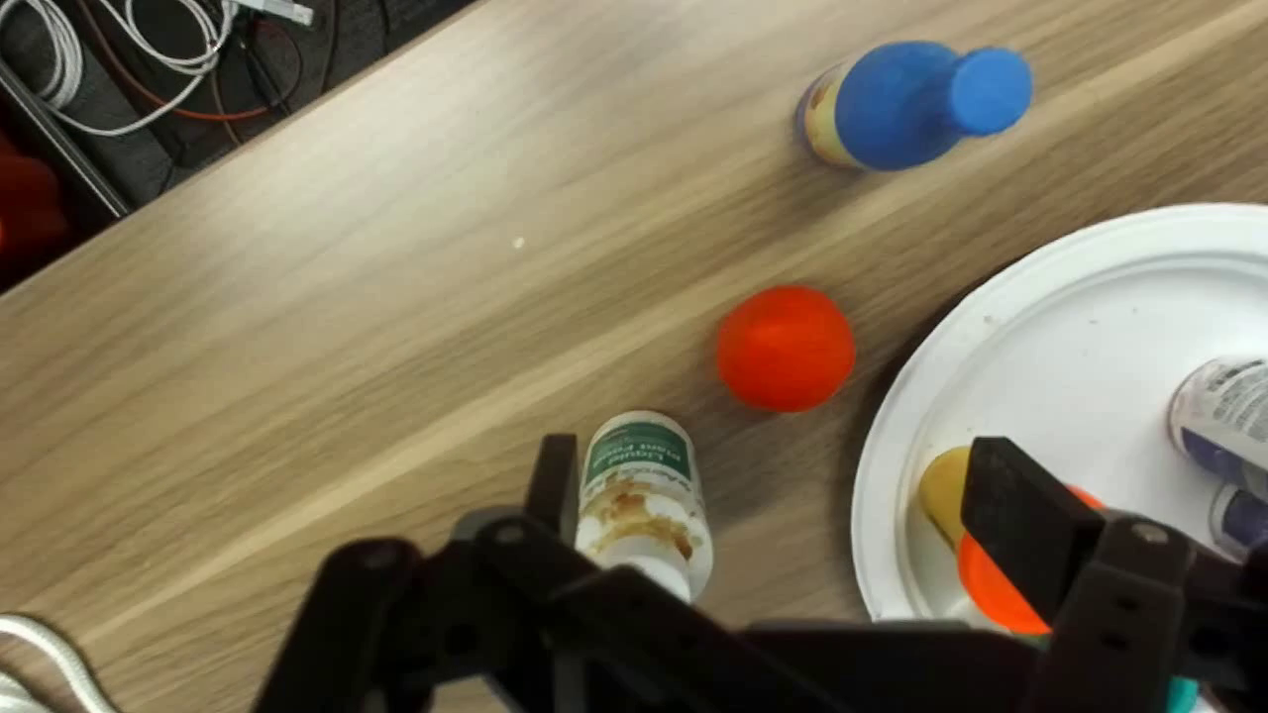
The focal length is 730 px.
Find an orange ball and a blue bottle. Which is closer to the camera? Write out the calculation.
Orange ball: pixel (787, 348), depth ≈ 22.4 cm
Blue bottle: pixel (898, 103), depth ≈ 17.0 cm
Compare the depths: 17.0 < 22.4
Answer: blue bottle
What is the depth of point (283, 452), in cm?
28.1
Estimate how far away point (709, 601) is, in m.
0.297
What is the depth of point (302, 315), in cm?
26.7
